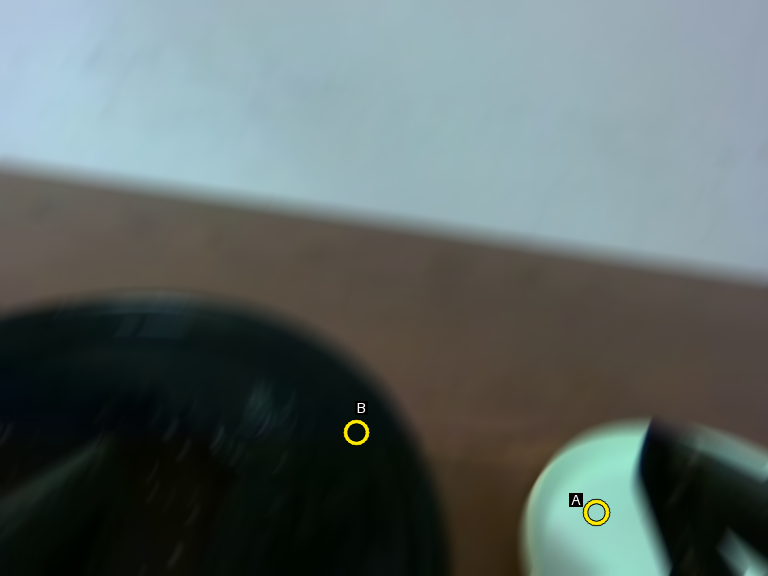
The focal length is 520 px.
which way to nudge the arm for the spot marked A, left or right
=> Right
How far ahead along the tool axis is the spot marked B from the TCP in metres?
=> 0.179 m
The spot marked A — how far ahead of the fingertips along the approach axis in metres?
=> 0.138 m
